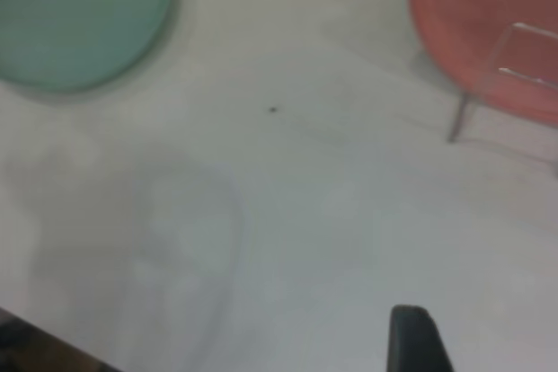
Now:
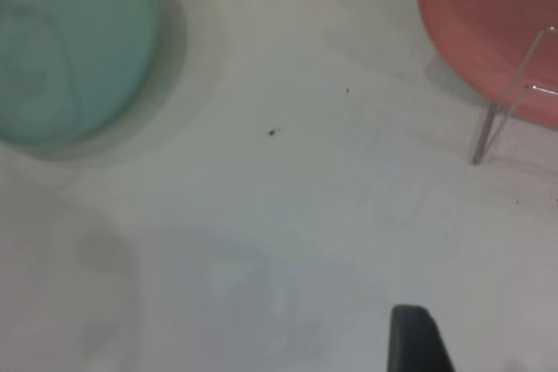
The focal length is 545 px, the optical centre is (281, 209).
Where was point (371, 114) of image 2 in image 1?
[361, 98]
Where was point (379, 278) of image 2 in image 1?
[365, 238]
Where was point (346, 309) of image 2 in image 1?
[336, 264]
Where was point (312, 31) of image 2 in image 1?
[310, 24]
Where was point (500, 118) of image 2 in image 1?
[472, 105]
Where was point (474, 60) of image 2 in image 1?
[452, 54]
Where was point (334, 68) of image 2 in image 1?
[330, 57]
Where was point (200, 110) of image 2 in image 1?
[207, 88]
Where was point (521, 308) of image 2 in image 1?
[486, 265]
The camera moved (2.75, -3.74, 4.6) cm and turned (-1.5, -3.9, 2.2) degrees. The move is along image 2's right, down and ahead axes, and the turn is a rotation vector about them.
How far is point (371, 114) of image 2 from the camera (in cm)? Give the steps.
Match in image 1: (361, 98)
Lens distortion: small
Corrected for the turn = (361, 98) rotated by (1.5, 3.9, -2.2) degrees = (395, 78)
Shift in y = 78 − 114 = -36 px
Pixels from centre = 78 − 209 = -131 px
Depth = (focal length × move down − pixels from centre × move ahead) / shift = (545 × (-3.74) − (-131) × 4.6) / (-36) = (-2038.3 − (-602.6)) / (-36) = -1435.7 / (-36) = 39.9 cm
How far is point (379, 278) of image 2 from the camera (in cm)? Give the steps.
Match in image 1: (365, 238)
Lens distortion: small
Corrected for the turn = (365, 238) rotated by (1.5, 3.9, -2.2) degrees = (404, 220)
Shift in y = 220 − 278 = -58 px
Pixels from centre = 220 − 209 = 11 px
Depth = (focal length × move down − pixels from centre × move ahead) / shift = (545 × (-3.74) − 11 × 4.6) / (-58) = (-2038.3 − 50.6) / (-58) = -2088.9 / (-58) = 36.0 cm
